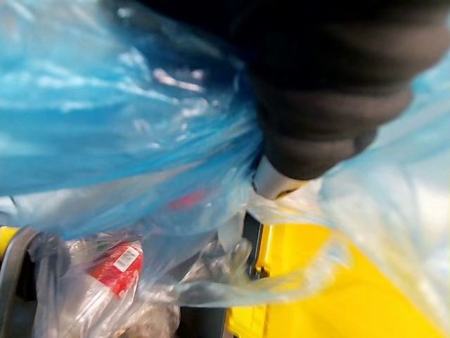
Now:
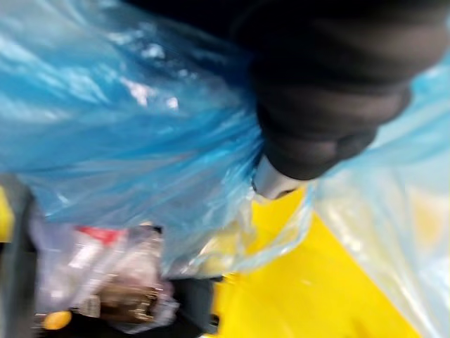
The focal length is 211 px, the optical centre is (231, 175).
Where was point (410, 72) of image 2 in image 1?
on the gripper
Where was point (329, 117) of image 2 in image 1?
on the gripper
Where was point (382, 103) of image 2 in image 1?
on the gripper
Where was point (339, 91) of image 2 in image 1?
on the gripper
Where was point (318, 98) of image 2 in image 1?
on the gripper
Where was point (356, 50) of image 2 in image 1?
on the gripper
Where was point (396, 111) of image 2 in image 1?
on the gripper
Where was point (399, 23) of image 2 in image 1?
on the gripper
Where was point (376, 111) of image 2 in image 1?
on the gripper
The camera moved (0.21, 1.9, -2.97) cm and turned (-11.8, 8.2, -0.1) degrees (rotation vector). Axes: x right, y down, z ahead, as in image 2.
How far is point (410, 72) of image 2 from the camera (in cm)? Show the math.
Match in image 1: it moves with the camera, so can't triangulate
Depth by eye ≈ 6.2 cm
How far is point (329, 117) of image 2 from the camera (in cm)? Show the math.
Match in image 1: it moves with the camera, so can't triangulate
Depth by eye ≈ 6.9 cm
